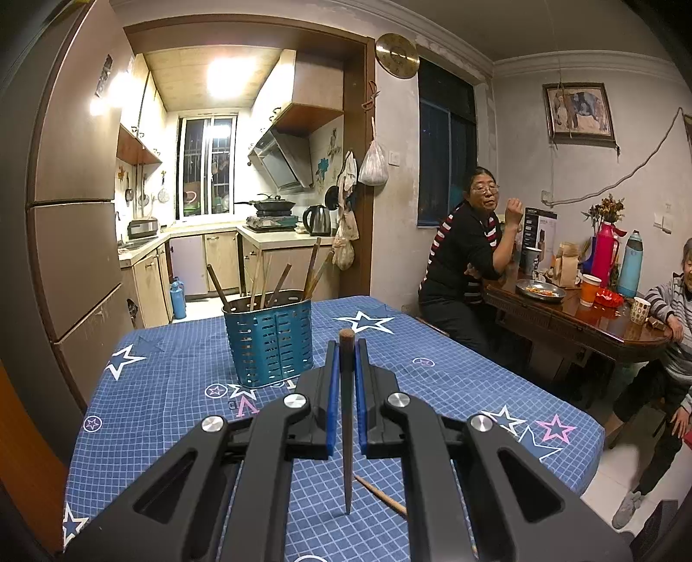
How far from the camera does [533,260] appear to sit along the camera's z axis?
1.070 meters

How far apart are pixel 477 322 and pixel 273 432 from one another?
3.897 feet

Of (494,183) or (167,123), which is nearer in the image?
(494,183)

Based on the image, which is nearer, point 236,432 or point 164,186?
point 236,432

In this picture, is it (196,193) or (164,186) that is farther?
(196,193)

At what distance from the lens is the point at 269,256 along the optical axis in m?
1.504

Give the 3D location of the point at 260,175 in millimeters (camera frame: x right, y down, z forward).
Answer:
(-1079, -1355, 2953)

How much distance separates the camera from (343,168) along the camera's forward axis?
1.440 m

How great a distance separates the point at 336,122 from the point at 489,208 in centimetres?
119.4

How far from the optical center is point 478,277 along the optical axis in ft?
3.546

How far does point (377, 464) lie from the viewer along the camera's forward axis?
0.874 ft

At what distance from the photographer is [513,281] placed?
100.3cm

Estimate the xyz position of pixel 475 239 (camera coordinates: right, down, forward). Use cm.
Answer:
(55.1, -20.1, 104.5)

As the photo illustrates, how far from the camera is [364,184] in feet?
4.435

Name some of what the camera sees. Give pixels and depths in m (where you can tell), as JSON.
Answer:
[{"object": "lighter wooden chopstick", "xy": [381, 493], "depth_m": 0.222}, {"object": "dark chopstick", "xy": [346, 432]}, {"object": "blue star-print tablecloth", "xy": [173, 389], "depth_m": 0.361}, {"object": "wooden dining table", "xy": [575, 320]}, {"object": "teal slotted utensil holder", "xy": [270, 342], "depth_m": 0.399}]

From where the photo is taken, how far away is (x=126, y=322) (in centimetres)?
80.2

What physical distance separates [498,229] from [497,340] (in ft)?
1.850

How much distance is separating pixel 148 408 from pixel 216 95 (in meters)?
3.067
